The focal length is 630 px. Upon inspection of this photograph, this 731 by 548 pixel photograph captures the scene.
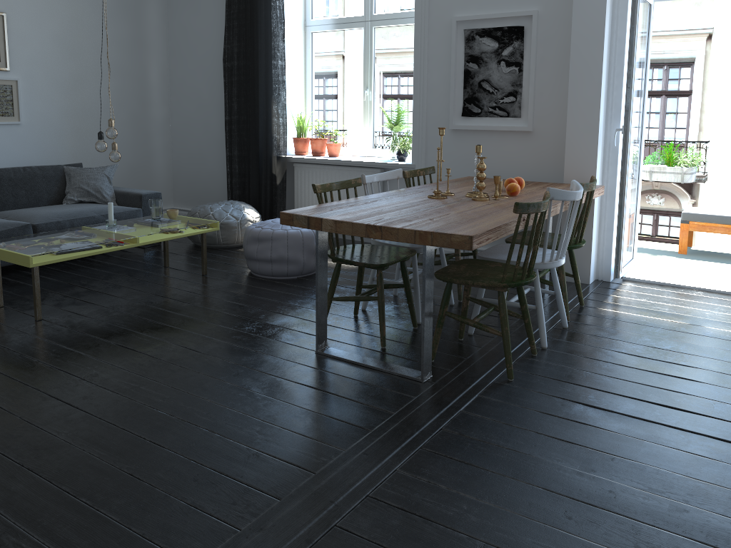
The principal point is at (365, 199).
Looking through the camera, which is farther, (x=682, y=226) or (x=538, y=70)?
(x=682, y=226)

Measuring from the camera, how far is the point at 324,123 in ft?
21.2

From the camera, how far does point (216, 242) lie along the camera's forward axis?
5.49 meters

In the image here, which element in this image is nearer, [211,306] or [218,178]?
[211,306]

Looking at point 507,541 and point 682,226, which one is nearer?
point 507,541

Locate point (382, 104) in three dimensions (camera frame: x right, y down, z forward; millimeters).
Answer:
(162, -912, 6059)

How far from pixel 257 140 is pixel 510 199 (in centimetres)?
324

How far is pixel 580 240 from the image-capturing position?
3.75 m

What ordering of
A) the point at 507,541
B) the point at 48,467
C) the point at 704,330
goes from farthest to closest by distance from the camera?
the point at 704,330, the point at 48,467, the point at 507,541

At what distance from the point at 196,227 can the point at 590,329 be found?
2739 millimetres

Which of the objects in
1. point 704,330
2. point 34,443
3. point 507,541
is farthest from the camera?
point 704,330

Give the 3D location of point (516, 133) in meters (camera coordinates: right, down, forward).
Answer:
(1.17, -0.50, 4.86)

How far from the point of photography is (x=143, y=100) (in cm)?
673

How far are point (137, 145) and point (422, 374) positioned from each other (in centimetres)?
492

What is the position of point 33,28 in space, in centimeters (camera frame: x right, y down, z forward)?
(-300, -155, 569)

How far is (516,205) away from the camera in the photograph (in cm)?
270

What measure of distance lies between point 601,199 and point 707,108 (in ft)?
27.3

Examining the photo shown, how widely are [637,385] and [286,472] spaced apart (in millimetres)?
1646

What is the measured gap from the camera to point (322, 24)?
6.33m

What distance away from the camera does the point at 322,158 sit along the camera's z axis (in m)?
5.97

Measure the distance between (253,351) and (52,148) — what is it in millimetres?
3857

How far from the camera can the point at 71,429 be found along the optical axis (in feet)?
7.81

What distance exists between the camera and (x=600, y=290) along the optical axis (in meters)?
4.33
